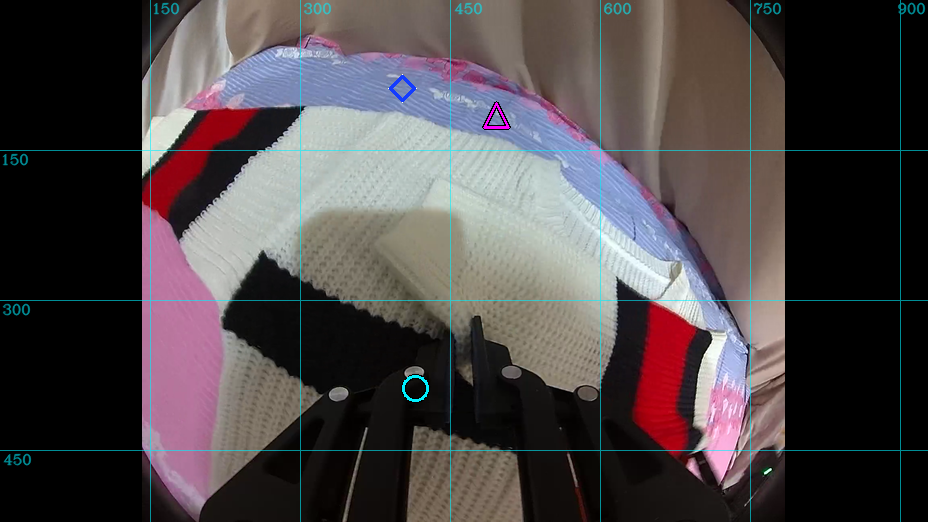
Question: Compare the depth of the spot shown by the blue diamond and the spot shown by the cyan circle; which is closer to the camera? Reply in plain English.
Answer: Out of the spot shown by the blue diamond and the spot shown by the cyan circle, closest to the camera is the spot shown by the cyan circle.

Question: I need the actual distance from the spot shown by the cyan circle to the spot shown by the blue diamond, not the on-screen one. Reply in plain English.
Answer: In the real scene, the spot shown by the cyan circle and the spot shown by the blue diamond are separated by 0.251 m, point to point.

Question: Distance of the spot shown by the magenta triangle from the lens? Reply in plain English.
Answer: The photo places the spot shown by the magenta triangle at a depth of 0.224 m.

